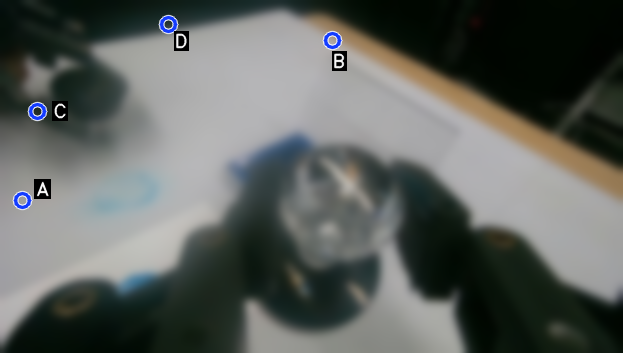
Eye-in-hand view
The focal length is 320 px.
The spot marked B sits 21 in from the camera.
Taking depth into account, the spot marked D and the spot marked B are 13 in apart.
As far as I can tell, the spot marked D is 24 in from the camera.
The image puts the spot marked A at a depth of 10 in.
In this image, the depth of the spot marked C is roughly 10 in.
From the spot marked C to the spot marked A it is 3 in.
